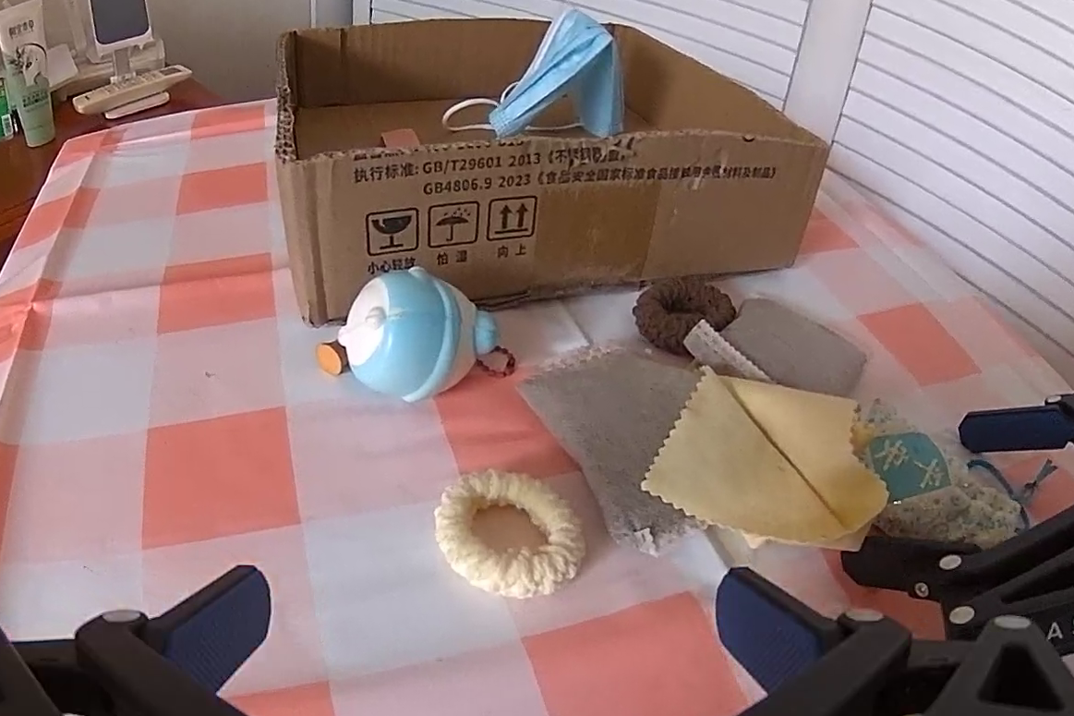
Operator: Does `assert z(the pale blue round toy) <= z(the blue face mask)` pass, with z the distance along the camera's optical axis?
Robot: yes
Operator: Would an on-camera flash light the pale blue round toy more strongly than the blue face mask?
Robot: yes
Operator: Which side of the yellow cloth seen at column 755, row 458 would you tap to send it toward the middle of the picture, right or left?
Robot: right
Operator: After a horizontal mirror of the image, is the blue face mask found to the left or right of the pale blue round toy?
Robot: left
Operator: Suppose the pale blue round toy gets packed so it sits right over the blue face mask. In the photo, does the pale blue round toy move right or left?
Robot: right
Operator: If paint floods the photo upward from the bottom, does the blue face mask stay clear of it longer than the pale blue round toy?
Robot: yes
